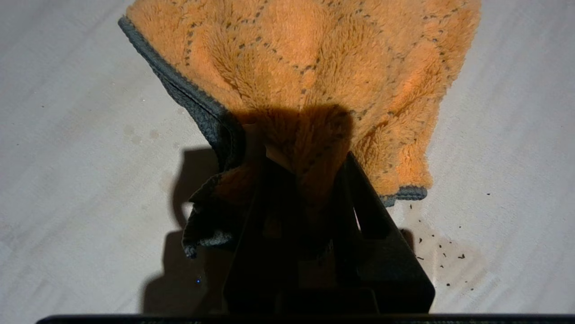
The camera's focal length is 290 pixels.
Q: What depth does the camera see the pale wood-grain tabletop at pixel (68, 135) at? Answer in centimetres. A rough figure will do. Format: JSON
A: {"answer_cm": 13}
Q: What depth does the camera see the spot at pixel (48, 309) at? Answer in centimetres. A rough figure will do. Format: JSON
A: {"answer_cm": 13}
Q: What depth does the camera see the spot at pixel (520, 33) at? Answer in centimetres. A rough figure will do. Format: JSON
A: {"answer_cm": 14}
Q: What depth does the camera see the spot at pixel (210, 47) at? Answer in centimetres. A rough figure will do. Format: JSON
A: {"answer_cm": 11}
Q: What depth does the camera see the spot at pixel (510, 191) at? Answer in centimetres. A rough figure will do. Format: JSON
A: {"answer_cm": 14}
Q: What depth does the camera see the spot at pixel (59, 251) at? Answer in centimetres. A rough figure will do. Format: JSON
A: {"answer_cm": 13}
